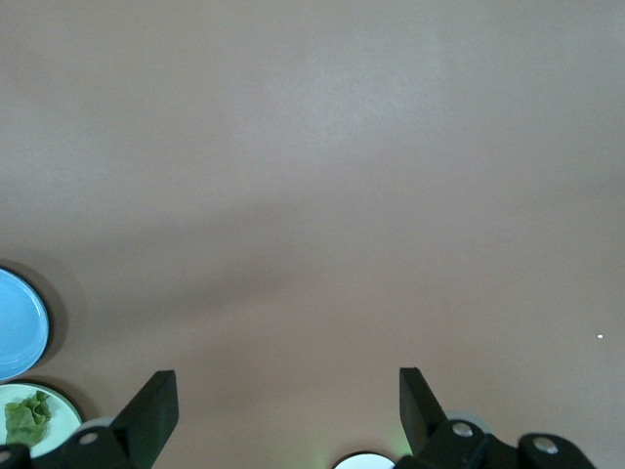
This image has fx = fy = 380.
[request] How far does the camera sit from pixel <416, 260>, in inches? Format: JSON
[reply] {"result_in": 24.8}
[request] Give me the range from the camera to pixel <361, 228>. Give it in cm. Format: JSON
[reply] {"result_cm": 61.3}
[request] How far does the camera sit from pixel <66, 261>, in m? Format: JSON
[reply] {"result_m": 0.597}
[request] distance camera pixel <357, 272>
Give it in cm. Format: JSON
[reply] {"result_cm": 62.8}
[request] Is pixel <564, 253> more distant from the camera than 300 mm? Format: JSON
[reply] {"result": true}
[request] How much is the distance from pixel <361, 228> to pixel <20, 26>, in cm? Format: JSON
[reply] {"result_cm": 56.8}
